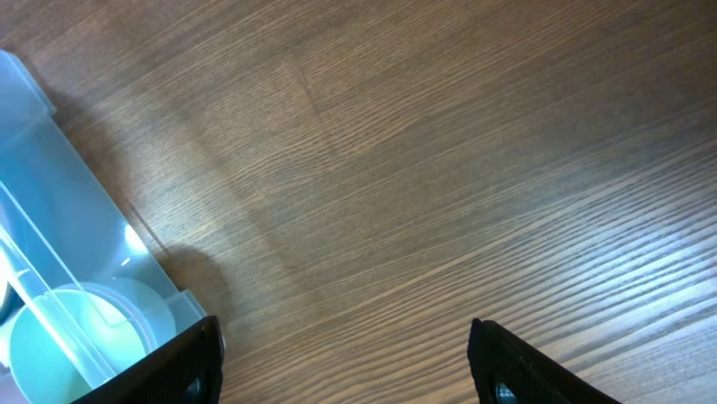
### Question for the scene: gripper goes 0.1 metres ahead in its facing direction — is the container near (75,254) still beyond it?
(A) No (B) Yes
B

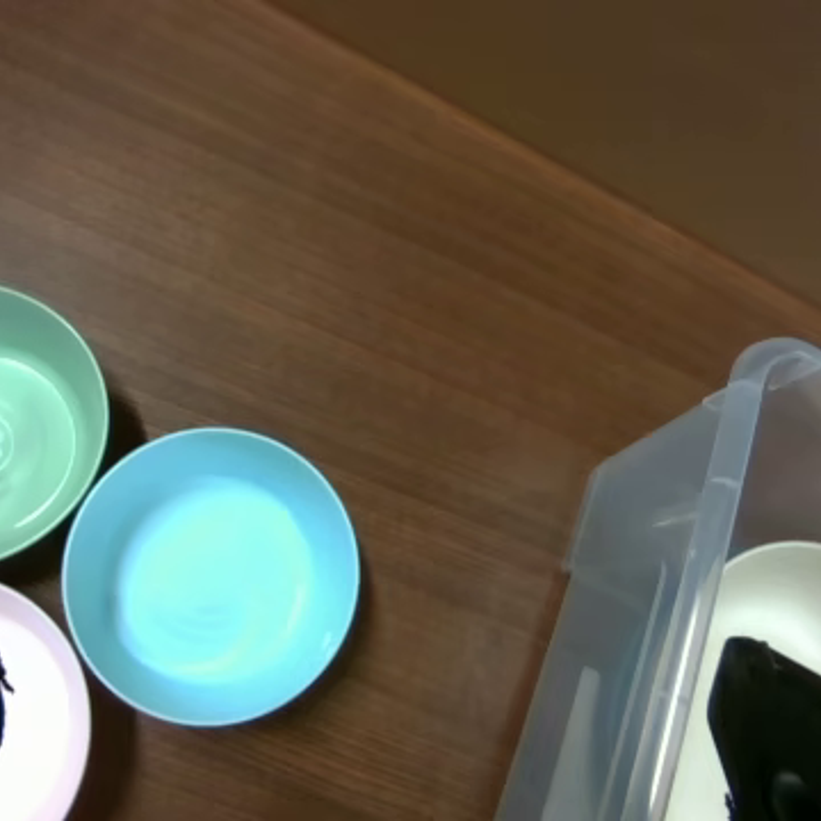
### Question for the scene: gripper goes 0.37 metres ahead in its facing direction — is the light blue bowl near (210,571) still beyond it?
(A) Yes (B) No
B

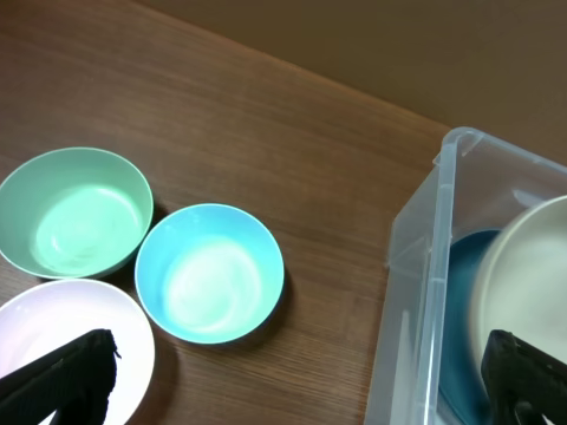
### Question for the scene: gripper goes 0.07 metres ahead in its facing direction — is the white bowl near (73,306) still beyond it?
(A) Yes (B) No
A

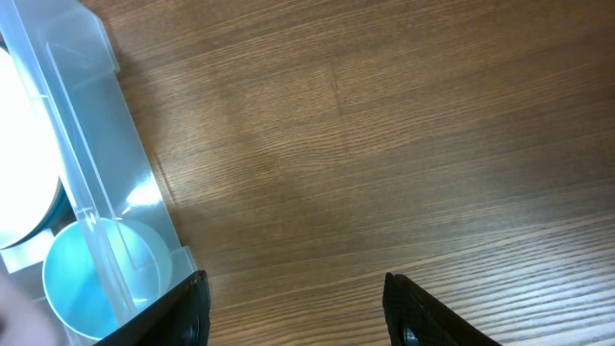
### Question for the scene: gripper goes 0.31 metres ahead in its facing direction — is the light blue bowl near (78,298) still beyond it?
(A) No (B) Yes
A

